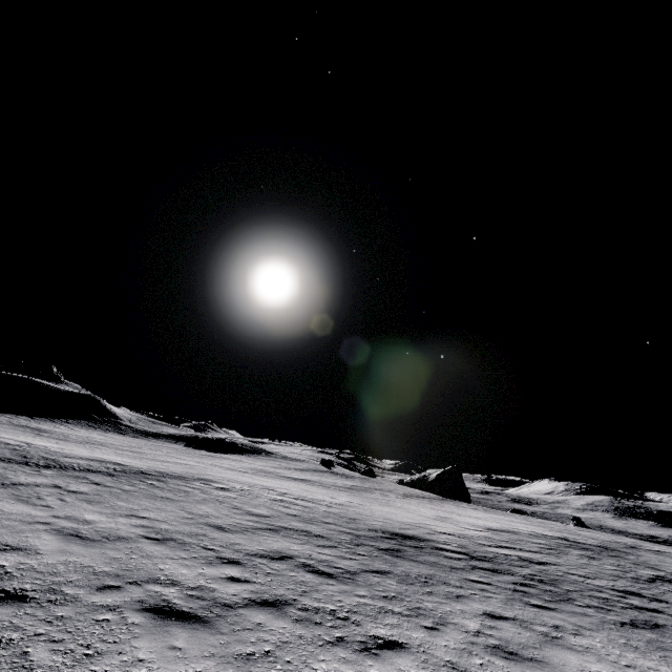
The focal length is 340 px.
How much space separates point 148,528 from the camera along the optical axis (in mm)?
9258

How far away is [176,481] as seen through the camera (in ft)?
59.8

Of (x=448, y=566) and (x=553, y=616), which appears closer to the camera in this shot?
(x=553, y=616)

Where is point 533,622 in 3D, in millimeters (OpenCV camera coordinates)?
(4565, 6600, 7750)

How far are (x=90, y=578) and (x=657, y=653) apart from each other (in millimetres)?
11643

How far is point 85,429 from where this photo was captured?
46.5m

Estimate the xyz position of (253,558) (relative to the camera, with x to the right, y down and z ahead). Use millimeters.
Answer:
(-2085, 5618, 8500)

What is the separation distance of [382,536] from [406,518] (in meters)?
7.70

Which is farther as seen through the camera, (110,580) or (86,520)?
(86,520)

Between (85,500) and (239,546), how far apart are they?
5797 millimetres

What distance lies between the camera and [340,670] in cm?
459

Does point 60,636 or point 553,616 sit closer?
point 60,636

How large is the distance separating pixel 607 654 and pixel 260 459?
175 feet

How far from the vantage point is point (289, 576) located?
770 cm

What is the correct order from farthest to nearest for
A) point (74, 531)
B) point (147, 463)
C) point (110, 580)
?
point (147, 463) → point (74, 531) → point (110, 580)

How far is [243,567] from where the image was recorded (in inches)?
305

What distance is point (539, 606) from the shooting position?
893cm

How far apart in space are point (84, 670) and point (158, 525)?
21.7ft

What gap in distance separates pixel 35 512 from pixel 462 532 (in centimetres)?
1949

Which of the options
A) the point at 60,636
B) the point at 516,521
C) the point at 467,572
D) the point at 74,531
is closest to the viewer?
the point at 60,636

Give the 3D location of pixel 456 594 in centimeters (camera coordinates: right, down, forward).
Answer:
(308, 663, 861)

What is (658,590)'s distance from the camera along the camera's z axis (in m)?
13.7

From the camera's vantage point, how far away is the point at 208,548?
8562mm
